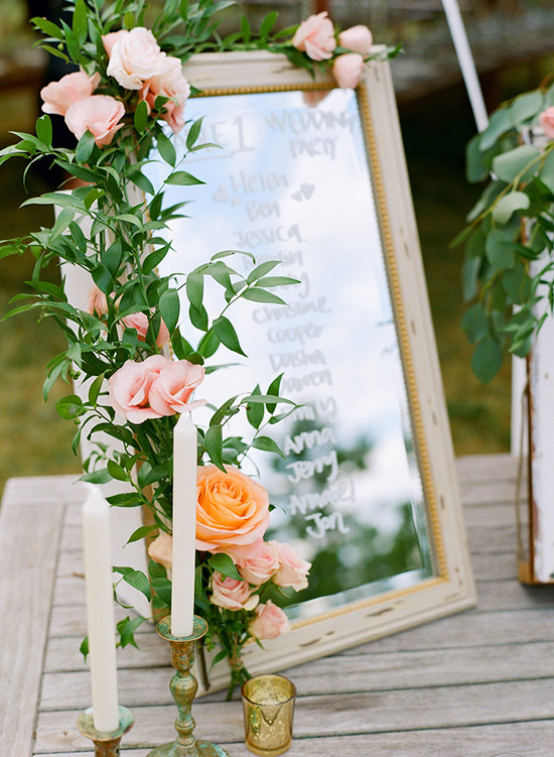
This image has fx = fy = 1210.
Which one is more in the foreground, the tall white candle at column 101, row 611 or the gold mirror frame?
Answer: The tall white candle.
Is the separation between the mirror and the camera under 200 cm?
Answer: Yes.
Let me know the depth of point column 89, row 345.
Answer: Approximately 120 cm.
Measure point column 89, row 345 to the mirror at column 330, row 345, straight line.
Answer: Approximately 37 cm.
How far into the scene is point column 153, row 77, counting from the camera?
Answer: Approximately 125 cm.
